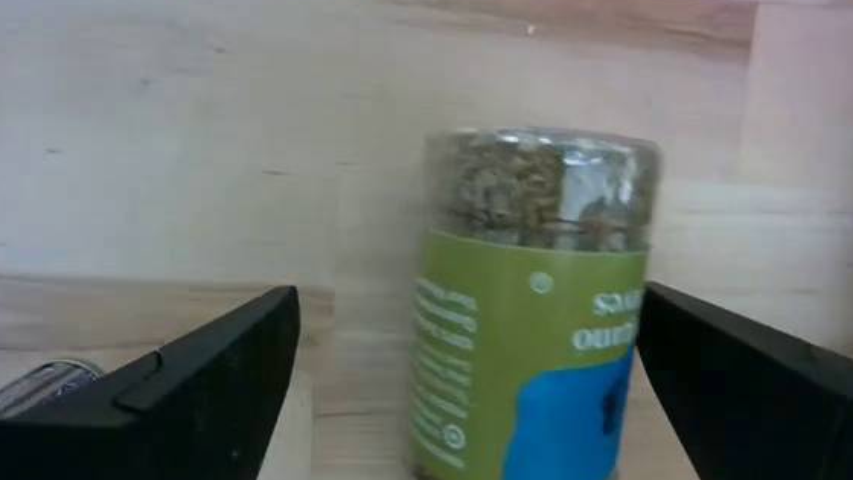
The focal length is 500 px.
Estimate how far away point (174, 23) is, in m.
0.112
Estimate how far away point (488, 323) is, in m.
0.086
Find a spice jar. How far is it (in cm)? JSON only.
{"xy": [538, 314], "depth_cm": 8.4}
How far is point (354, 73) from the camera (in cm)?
11.5
